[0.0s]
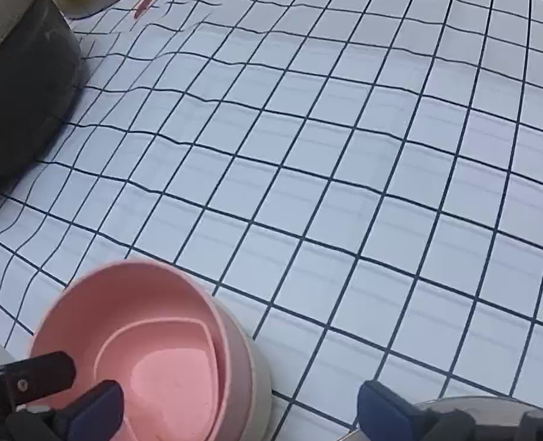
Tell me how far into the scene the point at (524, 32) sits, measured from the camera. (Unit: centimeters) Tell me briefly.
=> It's 33 cm away.
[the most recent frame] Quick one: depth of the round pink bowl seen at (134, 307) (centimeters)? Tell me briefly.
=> Approximately 20 cm.
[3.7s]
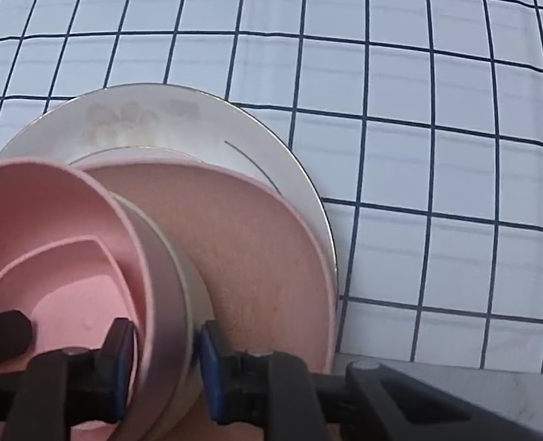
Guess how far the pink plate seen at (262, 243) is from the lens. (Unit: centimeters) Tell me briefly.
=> I'd say 21 cm.
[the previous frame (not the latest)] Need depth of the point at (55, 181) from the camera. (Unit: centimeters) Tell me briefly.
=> The point at (55, 181) sits about 38 cm away.
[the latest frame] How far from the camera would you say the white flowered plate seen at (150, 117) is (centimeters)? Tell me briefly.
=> That's 24 cm.
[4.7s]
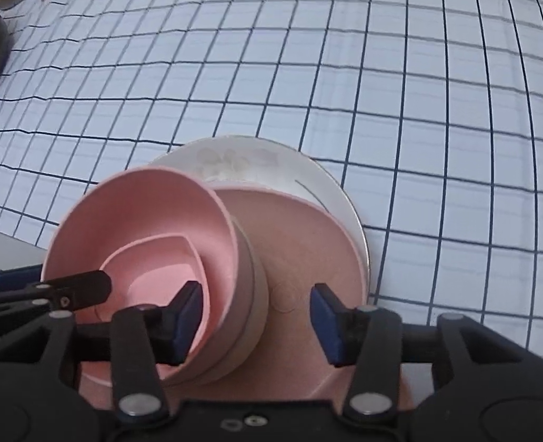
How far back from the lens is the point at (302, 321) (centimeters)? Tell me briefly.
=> 23 cm or so.
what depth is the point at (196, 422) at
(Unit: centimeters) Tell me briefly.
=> That's 5 cm.
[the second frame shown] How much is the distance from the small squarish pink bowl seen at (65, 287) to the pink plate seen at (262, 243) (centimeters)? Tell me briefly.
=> It's about 8 cm.
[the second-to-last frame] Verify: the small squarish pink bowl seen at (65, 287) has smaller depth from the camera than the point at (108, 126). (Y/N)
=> Y
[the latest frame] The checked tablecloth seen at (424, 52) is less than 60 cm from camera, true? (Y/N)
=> Y
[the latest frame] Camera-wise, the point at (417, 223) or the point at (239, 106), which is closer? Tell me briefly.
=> The point at (417, 223) is closer.
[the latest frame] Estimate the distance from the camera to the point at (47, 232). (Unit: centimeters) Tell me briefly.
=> Around 34 cm.
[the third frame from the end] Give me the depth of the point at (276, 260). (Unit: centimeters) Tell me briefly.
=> The point at (276, 260) sits about 28 cm away.
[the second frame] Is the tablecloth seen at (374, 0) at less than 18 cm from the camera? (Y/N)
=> N
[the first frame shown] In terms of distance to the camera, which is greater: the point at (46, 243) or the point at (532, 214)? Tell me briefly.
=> It's the point at (46, 243).
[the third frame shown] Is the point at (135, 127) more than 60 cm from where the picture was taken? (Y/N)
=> N
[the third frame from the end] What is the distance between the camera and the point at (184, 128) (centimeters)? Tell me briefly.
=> Close to 36 cm.
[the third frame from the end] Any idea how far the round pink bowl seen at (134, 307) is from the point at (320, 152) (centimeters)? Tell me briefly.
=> Estimated: 18 cm.
